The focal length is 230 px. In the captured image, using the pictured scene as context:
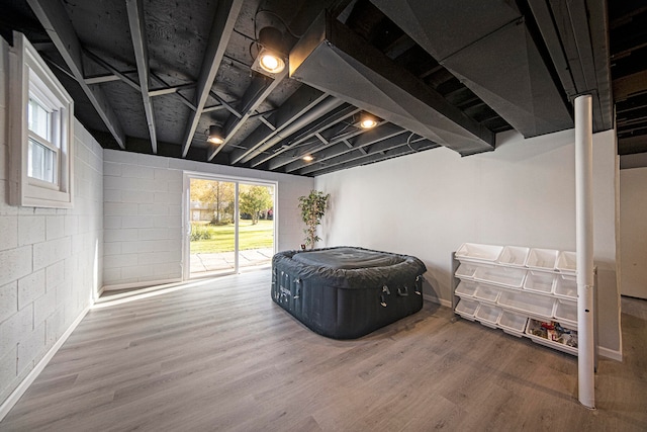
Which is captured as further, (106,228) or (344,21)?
(106,228)

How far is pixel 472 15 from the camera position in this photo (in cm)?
110

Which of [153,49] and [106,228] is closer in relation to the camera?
[153,49]

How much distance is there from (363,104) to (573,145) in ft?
7.74

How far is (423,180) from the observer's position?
370 centimetres

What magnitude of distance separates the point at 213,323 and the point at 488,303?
3.26 meters

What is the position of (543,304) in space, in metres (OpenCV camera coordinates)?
(2.33, 0.93, 2.41)

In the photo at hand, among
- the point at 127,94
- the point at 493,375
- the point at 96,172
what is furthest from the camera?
the point at 96,172

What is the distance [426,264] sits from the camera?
3.66m

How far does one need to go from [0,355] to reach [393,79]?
3.20 m

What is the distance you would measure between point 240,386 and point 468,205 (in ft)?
11.1

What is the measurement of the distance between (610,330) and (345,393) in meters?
2.62

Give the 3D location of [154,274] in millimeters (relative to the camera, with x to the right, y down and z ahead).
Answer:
(-3133, 1085, 4207)

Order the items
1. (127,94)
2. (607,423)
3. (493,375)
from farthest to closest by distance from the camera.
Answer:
(127,94)
(493,375)
(607,423)

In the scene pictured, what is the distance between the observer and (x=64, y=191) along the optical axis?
2.31 m

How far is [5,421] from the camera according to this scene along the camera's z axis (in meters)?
1.43

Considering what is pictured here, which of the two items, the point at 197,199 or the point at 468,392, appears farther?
the point at 197,199

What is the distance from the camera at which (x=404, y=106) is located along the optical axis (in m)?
1.93

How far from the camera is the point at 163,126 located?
3.45 meters

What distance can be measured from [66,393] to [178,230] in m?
3.11

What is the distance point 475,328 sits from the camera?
8.80ft

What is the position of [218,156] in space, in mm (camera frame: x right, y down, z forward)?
(-2198, -1253, 4777)

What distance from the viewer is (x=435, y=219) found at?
3.55m
